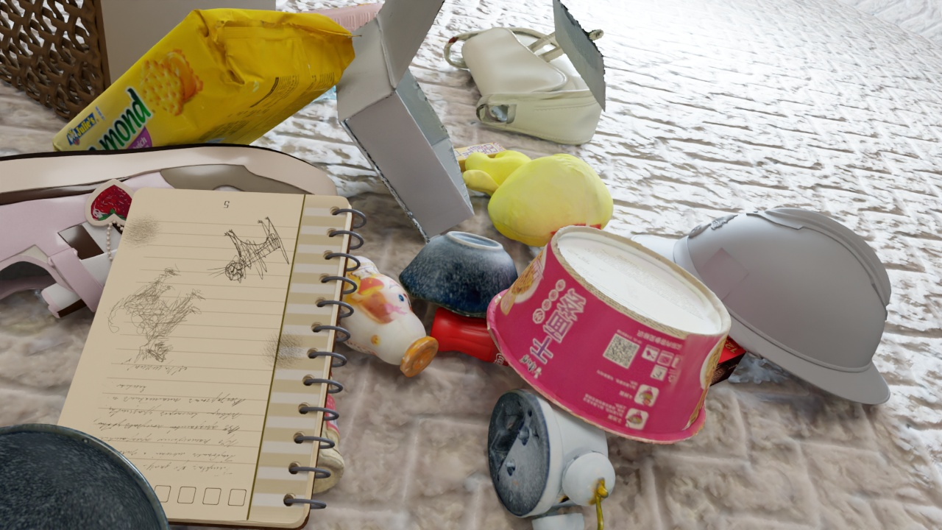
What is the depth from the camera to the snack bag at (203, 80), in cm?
58.0
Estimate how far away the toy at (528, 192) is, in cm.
71.3
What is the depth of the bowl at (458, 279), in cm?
57.8
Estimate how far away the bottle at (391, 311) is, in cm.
53.2
